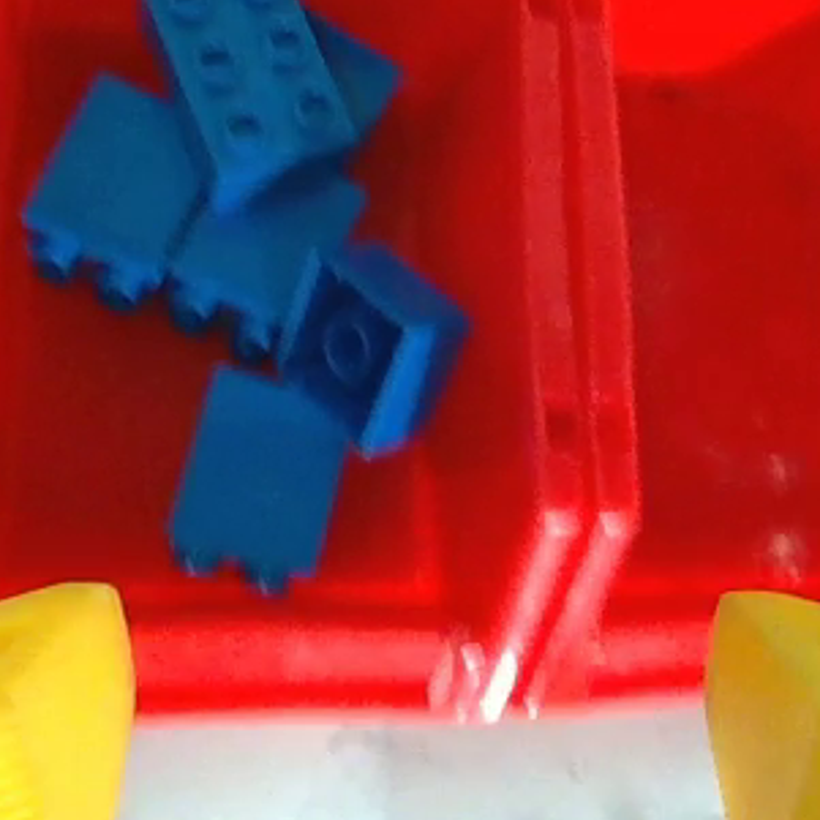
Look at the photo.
**Determine whether the blue plastic brick @ column 374, row 336 is wider than 5.2 cm. Write 1 for yes and 0 for no.**
0

**Determine whether the blue lego @ column 115, row 200 is wider than 1.4 cm. Write 1 for yes and 0 for no.**
1

